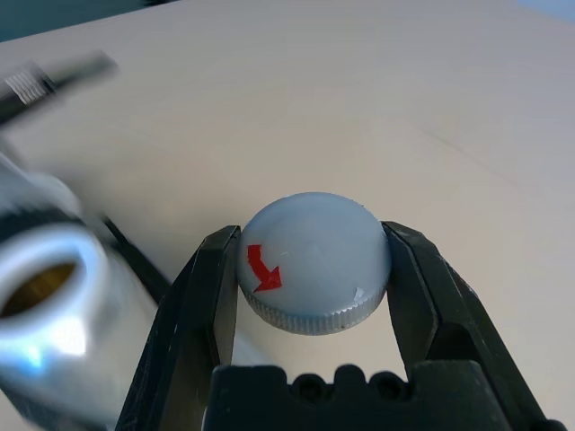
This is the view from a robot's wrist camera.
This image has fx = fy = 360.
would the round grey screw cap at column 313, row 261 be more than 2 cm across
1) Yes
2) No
1) Yes
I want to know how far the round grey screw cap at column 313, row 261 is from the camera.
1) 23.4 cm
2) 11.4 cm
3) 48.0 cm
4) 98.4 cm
2) 11.4 cm
